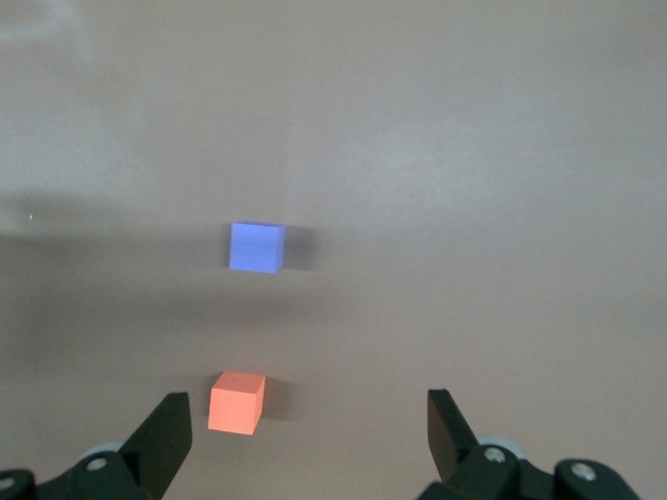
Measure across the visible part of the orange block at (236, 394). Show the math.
Real span ≈ 8.0 cm
Opposite edges: (232, 431), (240, 372)
Apparent span = √((240 − 232)² + (431 − 372)²) = 60 px
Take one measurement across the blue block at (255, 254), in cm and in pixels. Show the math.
Real span ≈ 6.3 cm
Opposite edges: (254, 271), (259, 223)
Apparent span = √((259 − 254)² + (271 − 223)²) = 48 px
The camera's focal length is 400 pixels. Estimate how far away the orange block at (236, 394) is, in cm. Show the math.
Depth = focal length × real span ÷ apparent span = 400 × 8.0 ÷ 60 = 53.3 cm
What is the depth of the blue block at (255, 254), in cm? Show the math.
Depth = focal length × real span ÷ apparent span = 400 × 6.3 ÷ 48 = 52.5 cm
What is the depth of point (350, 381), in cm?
59.9
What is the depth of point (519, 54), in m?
0.532
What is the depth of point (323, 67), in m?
0.542
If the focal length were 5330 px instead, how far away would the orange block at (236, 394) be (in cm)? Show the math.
Depth = focal length × real span ÷ apparent span = 5330 × 8.0 ÷ 60 = 710.7 cm
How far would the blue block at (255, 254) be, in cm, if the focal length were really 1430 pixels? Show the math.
Depth = focal length × real span ÷ apparent span = 1430 × 6.3 ÷ 48 = 187.7 cm
